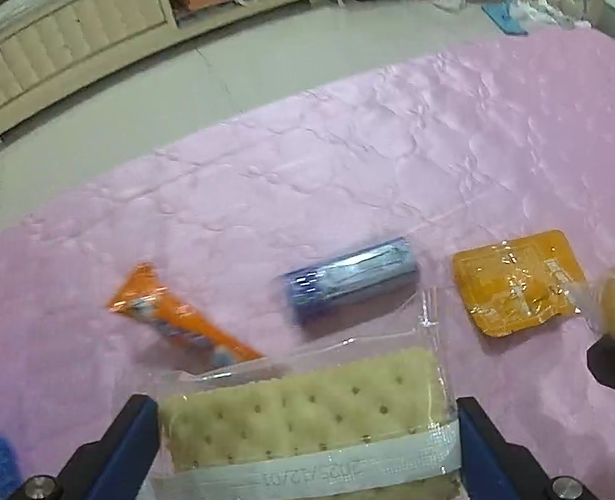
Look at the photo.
The orange stick pack near (181, 322) is at a depth of 225 millimeters.
The distance from the camera to the pink cloth near (363, 163) is 321 millimeters.
The camera is separated from the yellow flat pack near (518, 282) by 246 millimeters.
From where the picture was taken, pixel (345, 247) is about 280 millimeters away.
Of the blue roll pack near (349, 278) and the long cream cabinet near (70, 45), the more remote from the camera is the long cream cabinet.
The depth of pixel (90, 391) is 239 millimeters.
The distance from the camera to pixel (96, 430) is 224 millimeters.
